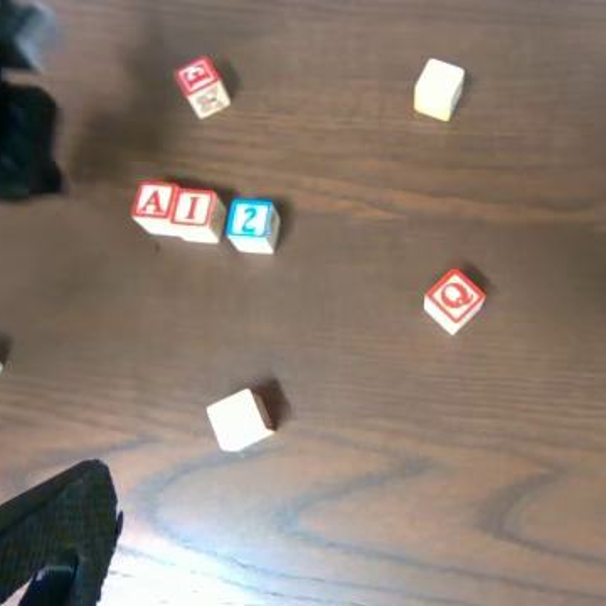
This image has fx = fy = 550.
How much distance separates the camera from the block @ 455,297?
37.2 centimeters
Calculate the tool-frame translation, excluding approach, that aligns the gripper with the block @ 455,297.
right: 5.4 centimeters, then down: 8.1 centimeters
